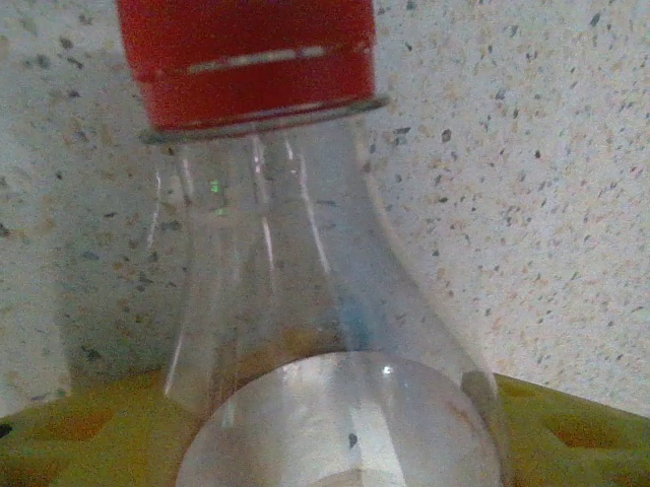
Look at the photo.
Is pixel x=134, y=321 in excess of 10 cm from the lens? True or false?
False
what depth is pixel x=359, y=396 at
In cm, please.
7
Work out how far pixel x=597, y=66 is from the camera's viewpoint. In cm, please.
13
